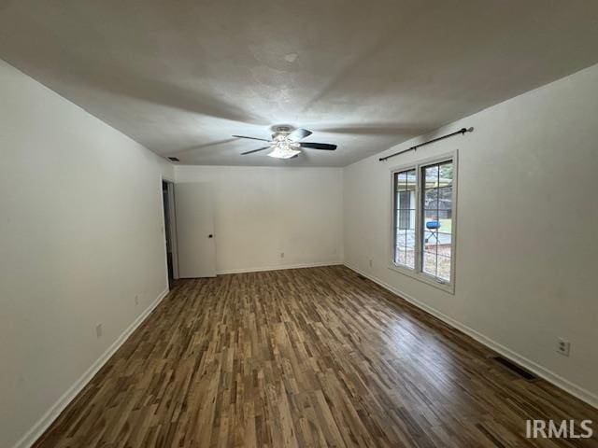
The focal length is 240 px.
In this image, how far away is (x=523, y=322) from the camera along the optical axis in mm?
2104

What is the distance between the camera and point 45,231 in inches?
65.4

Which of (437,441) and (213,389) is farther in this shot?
(213,389)

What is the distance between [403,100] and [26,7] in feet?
7.77

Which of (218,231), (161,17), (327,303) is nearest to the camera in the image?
(161,17)

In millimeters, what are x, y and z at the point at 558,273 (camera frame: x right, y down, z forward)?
(2045, 387, 1871)

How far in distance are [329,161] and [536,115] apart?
3.15m

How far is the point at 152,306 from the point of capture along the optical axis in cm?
346

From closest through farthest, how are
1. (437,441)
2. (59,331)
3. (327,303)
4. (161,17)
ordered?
(161,17) < (437,441) < (59,331) < (327,303)

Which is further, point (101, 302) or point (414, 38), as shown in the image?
point (101, 302)

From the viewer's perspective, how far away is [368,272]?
468 centimetres

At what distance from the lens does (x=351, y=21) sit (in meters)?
1.18

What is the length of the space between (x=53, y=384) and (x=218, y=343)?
4.09 ft

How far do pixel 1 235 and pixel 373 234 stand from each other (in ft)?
14.3

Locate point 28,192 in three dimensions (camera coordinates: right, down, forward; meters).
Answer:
(-1.76, -0.20, 1.55)

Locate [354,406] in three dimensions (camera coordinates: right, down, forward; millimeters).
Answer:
(401, 1317, 1711)

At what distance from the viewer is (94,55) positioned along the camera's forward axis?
1.40 metres

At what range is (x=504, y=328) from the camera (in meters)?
2.26

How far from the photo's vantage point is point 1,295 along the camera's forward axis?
1356 millimetres

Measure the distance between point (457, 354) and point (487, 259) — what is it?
99 centimetres

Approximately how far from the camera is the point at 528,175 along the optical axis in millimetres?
2039

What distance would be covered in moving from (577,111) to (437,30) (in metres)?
1.39

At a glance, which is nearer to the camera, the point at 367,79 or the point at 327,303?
the point at 367,79
